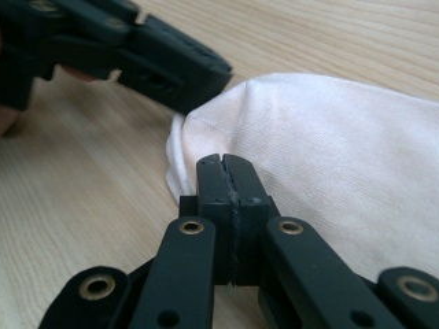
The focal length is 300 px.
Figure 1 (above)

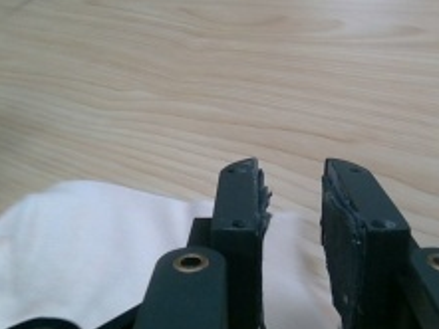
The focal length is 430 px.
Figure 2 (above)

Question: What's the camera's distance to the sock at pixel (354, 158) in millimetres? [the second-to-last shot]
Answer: 105

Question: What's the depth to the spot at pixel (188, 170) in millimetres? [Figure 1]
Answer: 100

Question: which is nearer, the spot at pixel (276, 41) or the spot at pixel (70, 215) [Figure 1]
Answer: spot at pixel (70, 215)

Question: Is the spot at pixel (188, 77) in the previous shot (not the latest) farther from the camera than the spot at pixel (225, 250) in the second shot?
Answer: Yes.

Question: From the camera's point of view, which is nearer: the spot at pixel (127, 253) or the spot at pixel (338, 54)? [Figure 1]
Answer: spot at pixel (127, 253)

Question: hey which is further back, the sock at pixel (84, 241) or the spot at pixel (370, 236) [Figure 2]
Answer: sock at pixel (84, 241)

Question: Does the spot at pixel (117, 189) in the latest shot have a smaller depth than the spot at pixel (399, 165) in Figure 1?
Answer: No.

